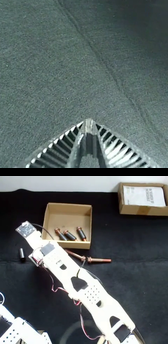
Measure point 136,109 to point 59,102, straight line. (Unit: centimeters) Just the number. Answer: 8.3
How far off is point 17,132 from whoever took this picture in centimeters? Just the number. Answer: 20.1
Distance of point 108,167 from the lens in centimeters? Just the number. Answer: 9.1
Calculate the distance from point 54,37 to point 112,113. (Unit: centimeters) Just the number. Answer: 12.5
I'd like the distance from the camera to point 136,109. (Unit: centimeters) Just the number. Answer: 24.2
